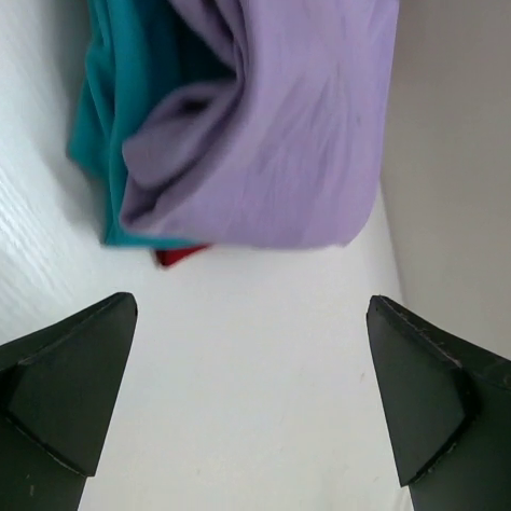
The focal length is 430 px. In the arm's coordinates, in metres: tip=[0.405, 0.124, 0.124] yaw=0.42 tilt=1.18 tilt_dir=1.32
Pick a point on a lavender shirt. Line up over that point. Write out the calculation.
Lavender shirt: pixel (273, 134)
Spot straight below the gripper: (70, 280)
Gap right in the picture ≈ 0.061 m
Gap up in the picture ≈ 0.073 m
Picture right, in the arm's axes = (cos(yaw), sin(yaw)) = (cos(0.42), sin(0.42)) = (0.913, 0.408)
Picture up, in the arm's axes = (-sin(yaw), cos(yaw)) = (-0.408, 0.913)
Move = gap right * picture right + gap up * picture up = 0.061 * (0.913, 0.408) + 0.073 * (-0.408, 0.913) = (0.026, 0.092) m
Target = tip + move = (0.405, 0.124) + (0.026, 0.092) = (0.431, 0.216) m
Distance to move = sqrt(0.026^2 + 0.092^2) = 0.096 m
Lined up before moving (within 0.02 m)? 0.096 >= 0.02, so no
